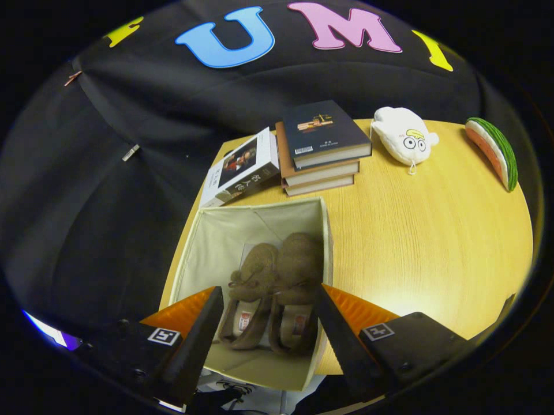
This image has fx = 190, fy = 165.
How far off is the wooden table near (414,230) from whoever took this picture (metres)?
Estimated at 0.301 m.
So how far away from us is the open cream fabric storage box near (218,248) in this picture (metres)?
Approximately 0.305 m.
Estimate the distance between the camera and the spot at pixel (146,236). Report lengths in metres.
Around 0.699 m.
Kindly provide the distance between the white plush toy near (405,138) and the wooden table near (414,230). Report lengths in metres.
Around 0.241 m, point to point.
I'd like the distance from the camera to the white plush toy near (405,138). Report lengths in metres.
That's 0.338 m.
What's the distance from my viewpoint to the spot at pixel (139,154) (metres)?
Somewhere near 0.715 m.
